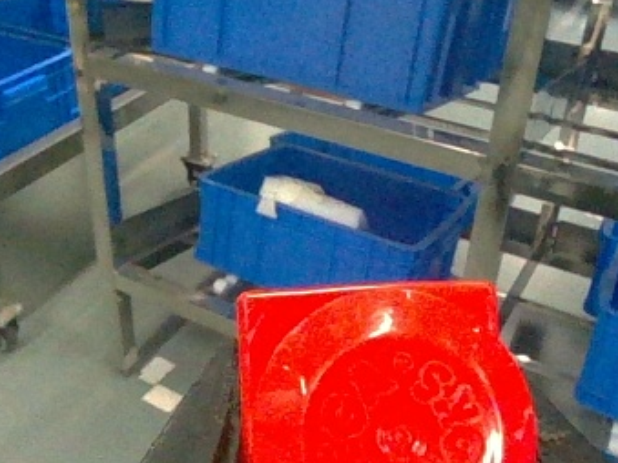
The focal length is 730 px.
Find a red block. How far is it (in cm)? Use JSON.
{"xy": [387, 432], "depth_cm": 7.0}
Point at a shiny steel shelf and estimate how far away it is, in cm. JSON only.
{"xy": [298, 104], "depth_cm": 96.9}
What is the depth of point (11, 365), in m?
1.489
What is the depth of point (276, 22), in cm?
100.8
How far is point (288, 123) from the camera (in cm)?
98.1
